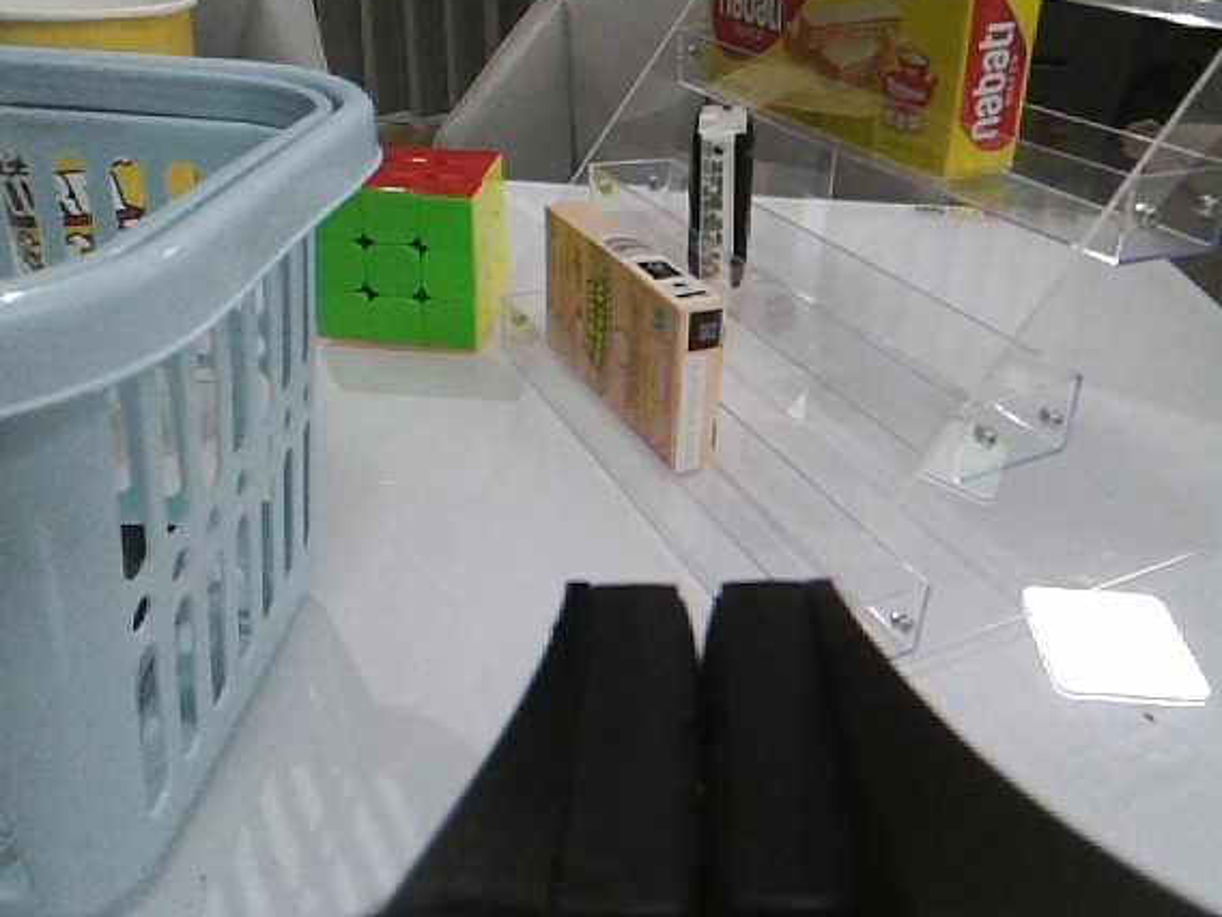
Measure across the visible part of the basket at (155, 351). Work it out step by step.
Real span ≈ 23.4 cm
Edges: (188, 59), (188, 808)
Span in pixels = 808 - 59 = 749 px
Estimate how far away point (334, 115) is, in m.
0.310
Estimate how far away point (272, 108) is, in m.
0.351
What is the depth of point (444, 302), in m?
0.582
